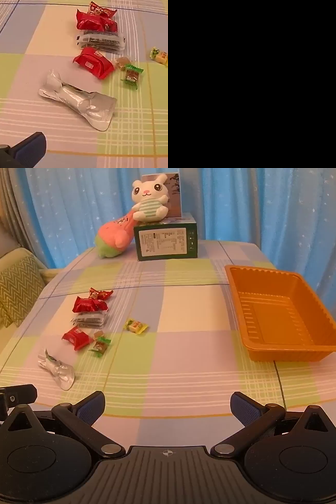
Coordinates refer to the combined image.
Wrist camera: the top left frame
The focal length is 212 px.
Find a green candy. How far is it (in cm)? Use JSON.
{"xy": [132, 76], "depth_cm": 34.2}
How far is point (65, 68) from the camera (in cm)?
35.3
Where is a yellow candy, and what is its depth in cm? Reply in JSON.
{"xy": [161, 56], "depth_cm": 38.4}
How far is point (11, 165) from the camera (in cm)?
7.3
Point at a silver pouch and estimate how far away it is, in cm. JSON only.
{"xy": [78, 99], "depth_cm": 29.0}
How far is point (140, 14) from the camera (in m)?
0.487
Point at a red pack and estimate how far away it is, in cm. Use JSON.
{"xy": [93, 62], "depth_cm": 34.1}
